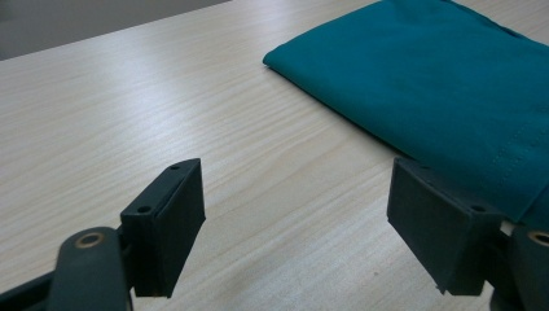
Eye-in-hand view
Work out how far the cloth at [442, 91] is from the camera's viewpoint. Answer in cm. Depth: 16.1 centimetres.
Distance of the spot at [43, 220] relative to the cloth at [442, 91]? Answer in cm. About 23.4 centimetres, straight-line.
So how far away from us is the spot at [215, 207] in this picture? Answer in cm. It's about 14.8 centimetres away.
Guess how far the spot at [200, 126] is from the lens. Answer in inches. That's 7.9 inches.
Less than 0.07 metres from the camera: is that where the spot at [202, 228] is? nope
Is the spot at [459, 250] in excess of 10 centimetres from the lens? nope
